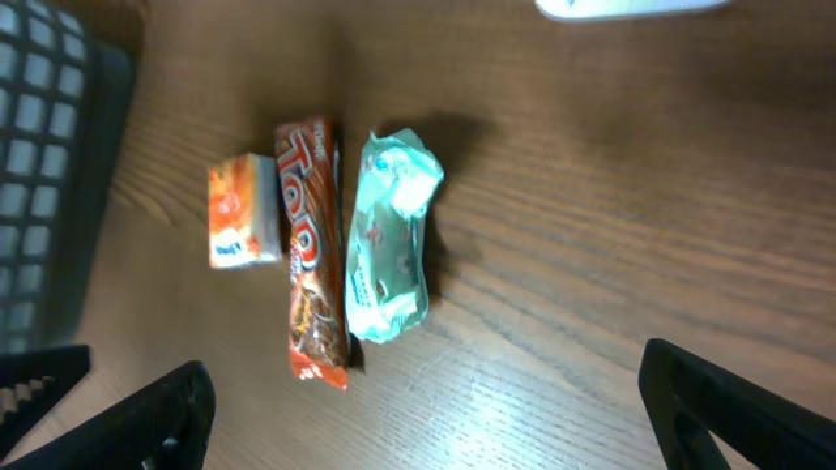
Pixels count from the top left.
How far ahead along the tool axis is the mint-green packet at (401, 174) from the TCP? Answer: 5.3 in
